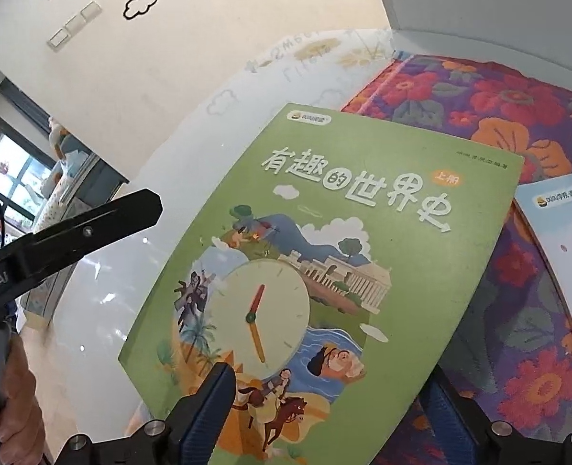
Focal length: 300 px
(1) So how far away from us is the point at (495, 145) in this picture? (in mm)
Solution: 168 millimetres
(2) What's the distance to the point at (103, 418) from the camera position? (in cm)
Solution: 22.1 centimetres
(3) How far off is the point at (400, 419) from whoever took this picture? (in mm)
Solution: 83 millimetres
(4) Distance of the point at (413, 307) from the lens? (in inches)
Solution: 4.1 inches
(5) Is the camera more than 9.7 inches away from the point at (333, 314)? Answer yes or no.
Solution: No
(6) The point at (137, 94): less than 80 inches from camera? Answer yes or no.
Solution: Yes
